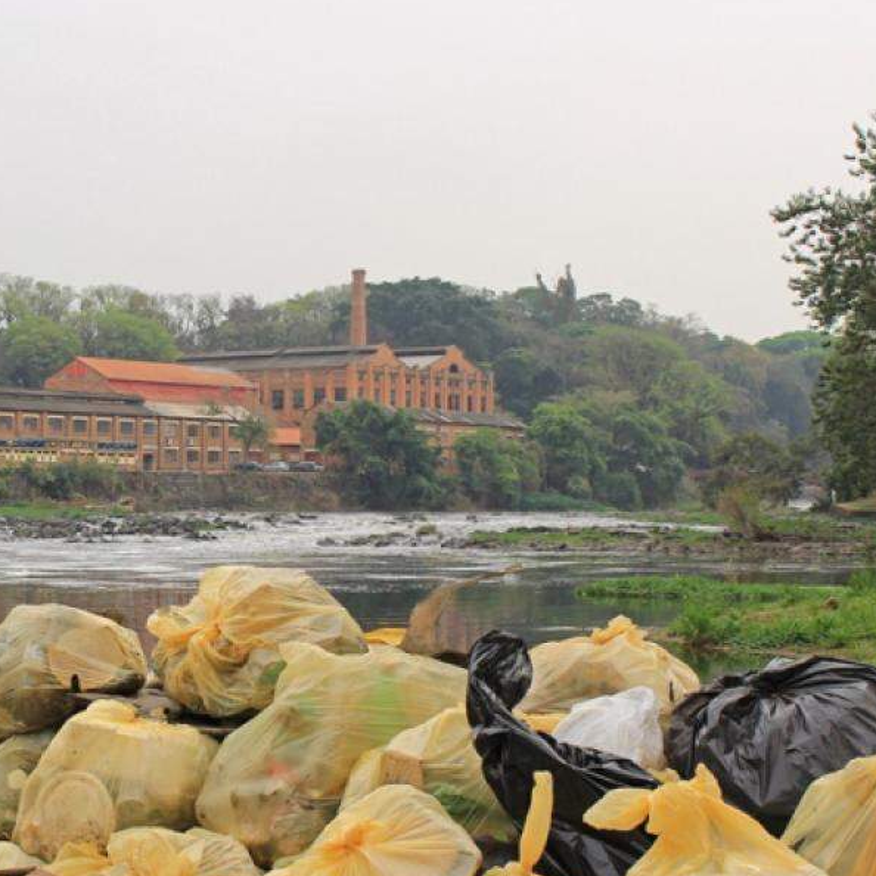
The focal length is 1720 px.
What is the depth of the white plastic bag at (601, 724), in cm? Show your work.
Edges: (551, 734), (663, 733)
Real size ~ 32.9 cm
Apparent size = sqrt((663 - 551)**2 + (734 - 733)**2) = 112 px
Distance = focal length * real size / apparent size = 1720 * 32.9 / 112 = 505.2 cm
